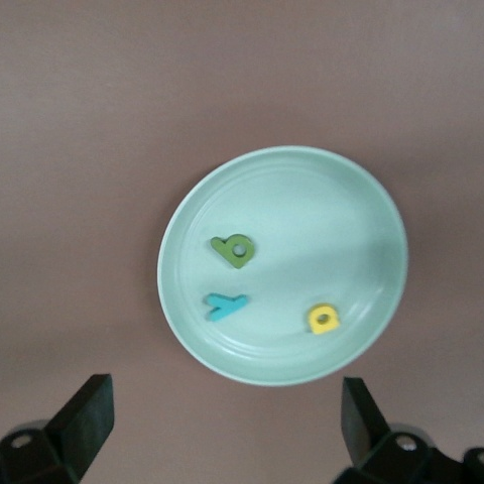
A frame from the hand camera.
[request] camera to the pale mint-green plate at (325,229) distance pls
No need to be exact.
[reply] ~0.32 metres
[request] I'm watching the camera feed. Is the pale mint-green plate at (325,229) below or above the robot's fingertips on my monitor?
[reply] above
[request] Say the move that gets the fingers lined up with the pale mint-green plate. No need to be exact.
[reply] 0.07 metres to the right; 0.05 metres up
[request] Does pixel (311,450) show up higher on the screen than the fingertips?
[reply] no
